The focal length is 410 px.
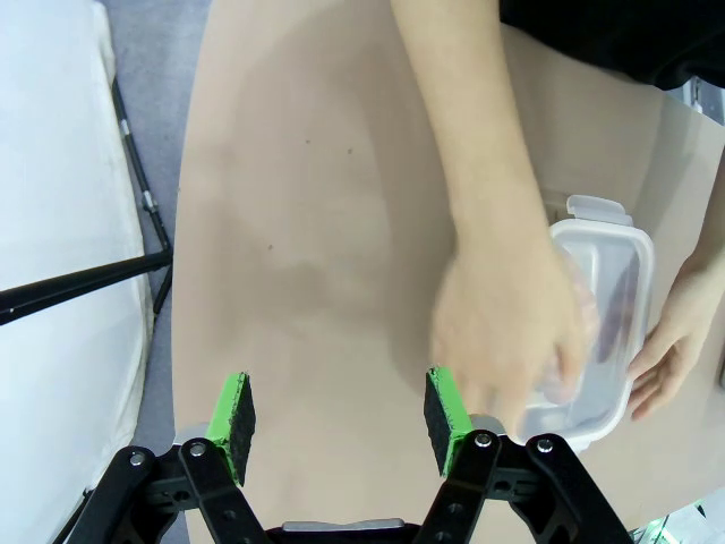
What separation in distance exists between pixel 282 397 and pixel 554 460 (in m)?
0.270

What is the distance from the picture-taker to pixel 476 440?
101mm

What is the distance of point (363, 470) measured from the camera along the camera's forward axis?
0.351m

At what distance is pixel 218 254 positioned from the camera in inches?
12.17

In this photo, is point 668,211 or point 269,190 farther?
point 668,211

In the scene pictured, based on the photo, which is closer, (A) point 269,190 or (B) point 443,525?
(B) point 443,525

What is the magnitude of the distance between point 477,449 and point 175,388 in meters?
0.294

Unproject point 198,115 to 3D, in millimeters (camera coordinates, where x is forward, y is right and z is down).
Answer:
(291, -123, -131)

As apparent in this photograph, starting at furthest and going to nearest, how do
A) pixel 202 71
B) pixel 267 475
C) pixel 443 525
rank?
pixel 267 475 > pixel 202 71 > pixel 443 525

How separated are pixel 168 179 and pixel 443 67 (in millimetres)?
1210

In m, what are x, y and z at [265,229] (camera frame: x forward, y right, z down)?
(0.311, -0.068, -0.040)

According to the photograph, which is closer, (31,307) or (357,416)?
(357,416)

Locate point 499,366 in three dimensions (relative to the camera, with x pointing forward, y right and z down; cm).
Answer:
(23.7, 8.9, 5.2)

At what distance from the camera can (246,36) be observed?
286 millimetres

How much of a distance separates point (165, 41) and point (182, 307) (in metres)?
1.258

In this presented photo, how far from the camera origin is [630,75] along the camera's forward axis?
1.039ft

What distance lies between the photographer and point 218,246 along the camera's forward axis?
12.14 inches

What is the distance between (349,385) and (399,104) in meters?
0.235

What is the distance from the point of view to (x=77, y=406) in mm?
879

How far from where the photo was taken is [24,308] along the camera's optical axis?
402 mm

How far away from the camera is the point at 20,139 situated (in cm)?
65.3

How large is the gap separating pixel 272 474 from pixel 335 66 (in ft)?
1.163

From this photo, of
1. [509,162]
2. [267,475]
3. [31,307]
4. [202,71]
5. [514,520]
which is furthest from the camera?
[31,307]
